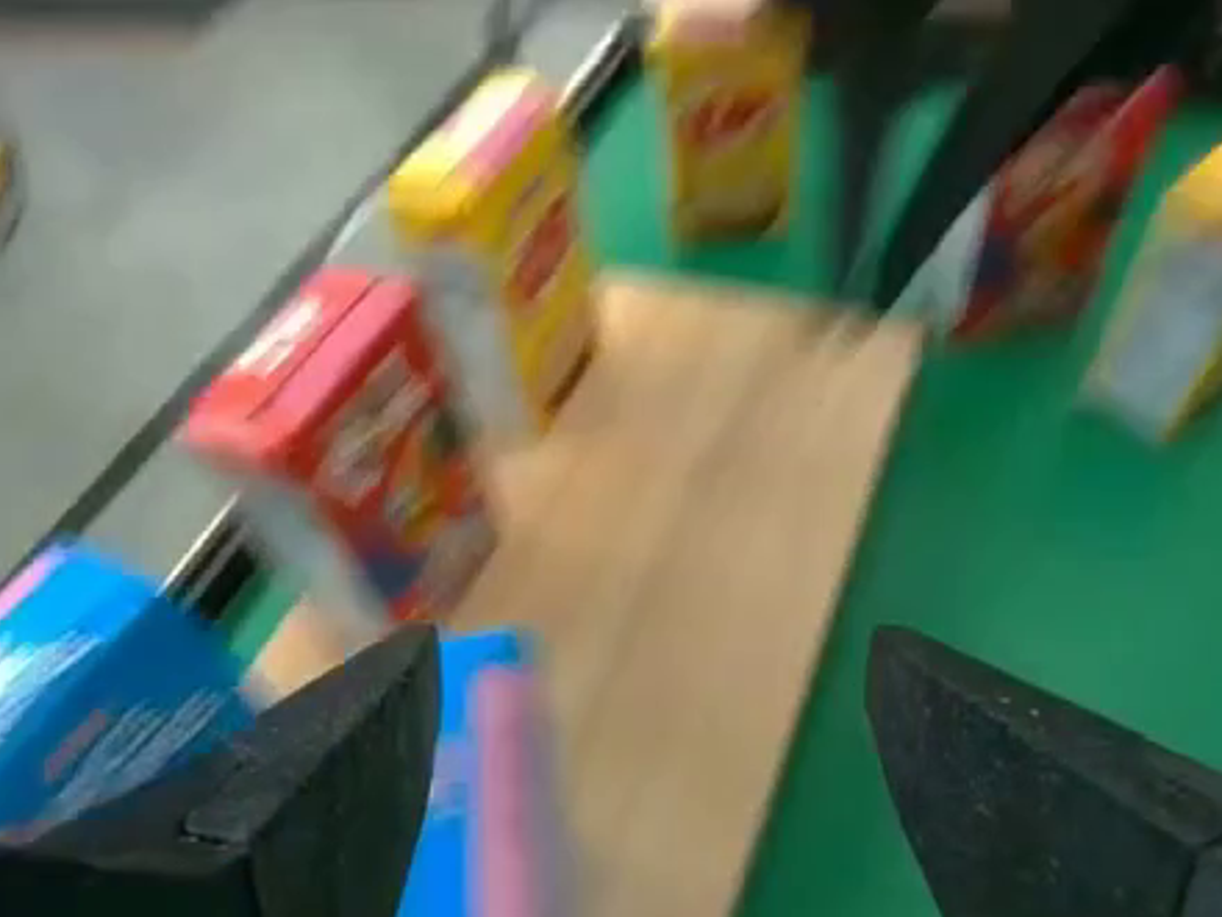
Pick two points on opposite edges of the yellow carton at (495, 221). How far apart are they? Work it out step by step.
Real size ≈ 12.7 cm
Edges: (457, 111), (559, 405)
Size in the image = √((559 - 457)² + (405 - 111)²) = 311 px
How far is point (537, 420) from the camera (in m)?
0.388
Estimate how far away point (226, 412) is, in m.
0.247
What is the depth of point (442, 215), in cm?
31.1
